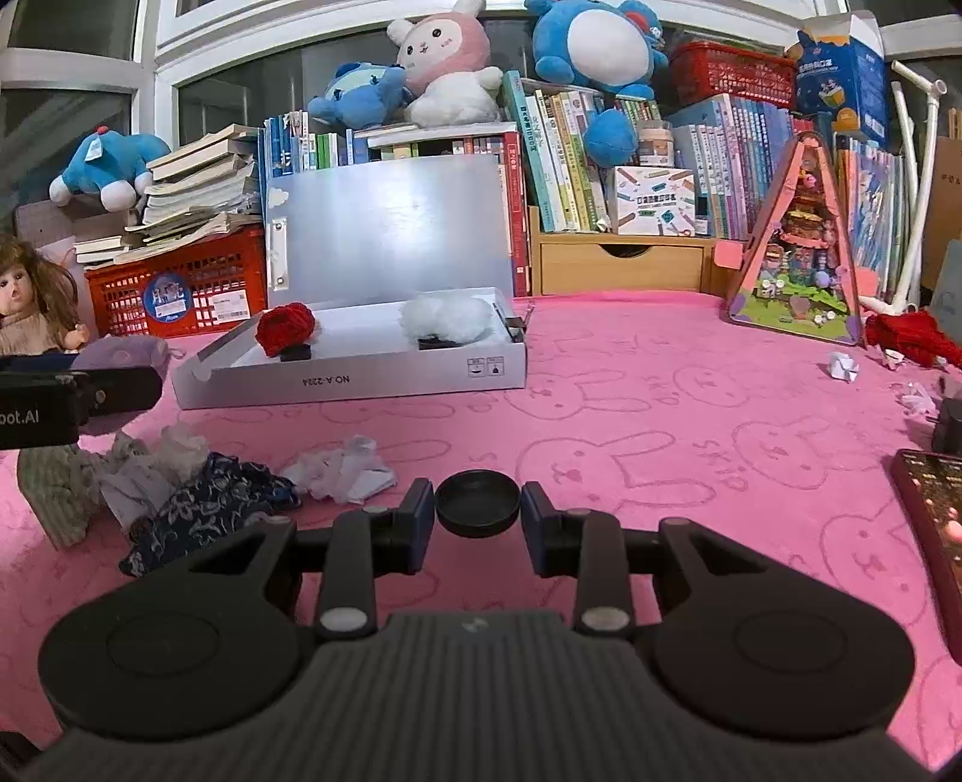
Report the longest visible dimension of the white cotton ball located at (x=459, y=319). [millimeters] Around 92 millimeters, longest side.
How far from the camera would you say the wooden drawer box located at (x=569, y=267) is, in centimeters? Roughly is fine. Maybe 57 centimeters.
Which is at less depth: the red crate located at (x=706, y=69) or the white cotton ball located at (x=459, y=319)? Pretty sure it's the white cotton ball.
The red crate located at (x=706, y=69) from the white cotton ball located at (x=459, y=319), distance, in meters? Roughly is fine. They're about 0.56 meters apart.
